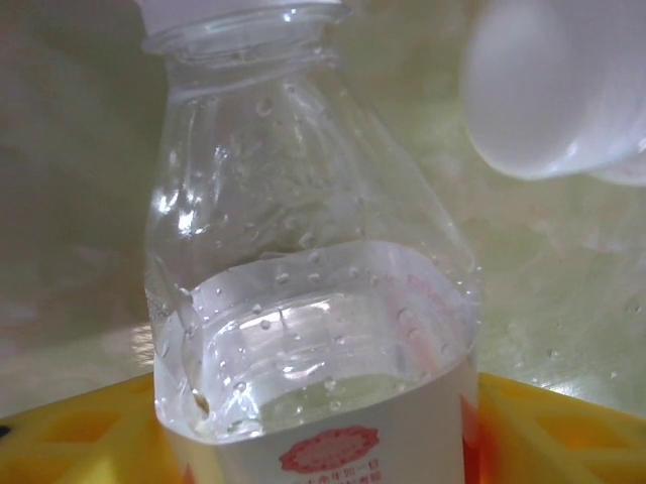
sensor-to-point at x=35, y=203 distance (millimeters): 96
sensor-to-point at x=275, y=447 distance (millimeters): 67
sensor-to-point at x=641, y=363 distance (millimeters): 174
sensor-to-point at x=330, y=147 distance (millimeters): 105
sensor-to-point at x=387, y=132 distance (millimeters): 113
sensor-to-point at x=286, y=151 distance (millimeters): 102
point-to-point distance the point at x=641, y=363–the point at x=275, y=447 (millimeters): 184
